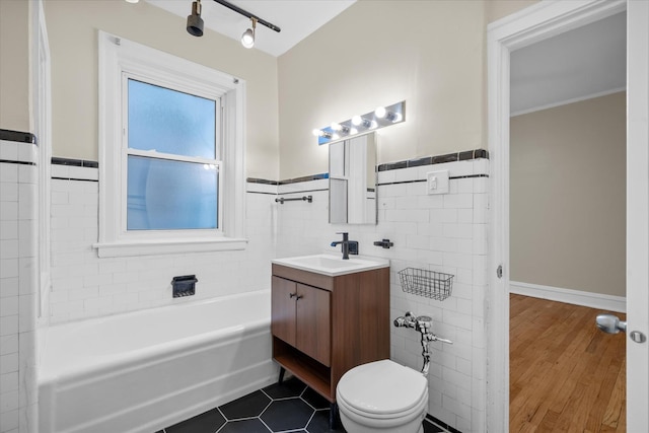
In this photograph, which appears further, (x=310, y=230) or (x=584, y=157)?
(x=584, y=157)

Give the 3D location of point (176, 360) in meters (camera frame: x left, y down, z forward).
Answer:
(0.86, 0.84, 1.76)

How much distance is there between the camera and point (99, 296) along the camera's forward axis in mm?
2131

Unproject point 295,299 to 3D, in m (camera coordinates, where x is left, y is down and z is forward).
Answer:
(0.19, 0.54, 1.95)

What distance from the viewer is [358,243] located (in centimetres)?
224

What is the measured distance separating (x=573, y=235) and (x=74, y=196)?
17.1ft

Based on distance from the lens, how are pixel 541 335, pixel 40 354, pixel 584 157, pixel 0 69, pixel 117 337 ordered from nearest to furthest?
pixel 0 69 → pixel 40 354 → pixel 117 337 → pixel 541 335 → pixel 584 157

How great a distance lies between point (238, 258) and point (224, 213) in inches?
17.4

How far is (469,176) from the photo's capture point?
162cm

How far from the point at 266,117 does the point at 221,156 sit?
0.59 meters

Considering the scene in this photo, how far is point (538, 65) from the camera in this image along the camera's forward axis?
9.97 ft

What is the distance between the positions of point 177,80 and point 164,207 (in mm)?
1081

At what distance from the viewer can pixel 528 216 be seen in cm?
429

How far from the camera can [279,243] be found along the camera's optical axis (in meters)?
3.05

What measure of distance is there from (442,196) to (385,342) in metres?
1.00

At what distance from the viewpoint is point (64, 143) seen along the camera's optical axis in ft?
6.58

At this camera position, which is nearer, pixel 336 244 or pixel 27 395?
pixel 27 395

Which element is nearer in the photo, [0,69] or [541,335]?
[0,69]

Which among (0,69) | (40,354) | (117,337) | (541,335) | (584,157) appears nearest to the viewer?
(0,69)

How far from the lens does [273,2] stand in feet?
7.51

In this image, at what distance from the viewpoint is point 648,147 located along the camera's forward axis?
0.95 m

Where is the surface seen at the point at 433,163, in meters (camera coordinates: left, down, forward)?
(-0.64, -0.31, 1.78)

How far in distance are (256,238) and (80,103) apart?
5.42 feet
